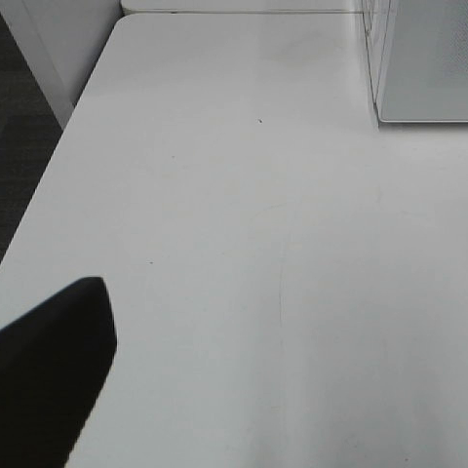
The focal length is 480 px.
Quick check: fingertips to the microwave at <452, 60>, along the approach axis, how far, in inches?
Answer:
approximately 15 in
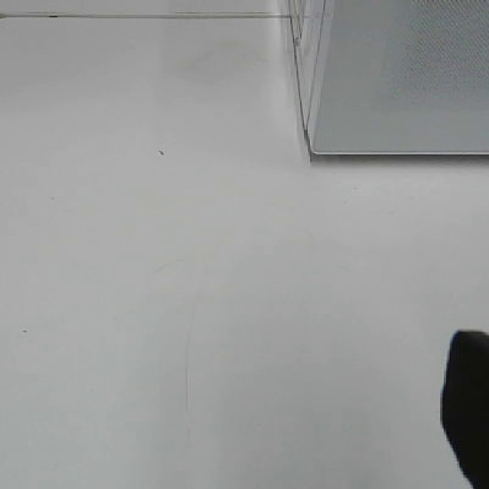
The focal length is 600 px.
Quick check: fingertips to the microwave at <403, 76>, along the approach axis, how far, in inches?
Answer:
approximately 15 in
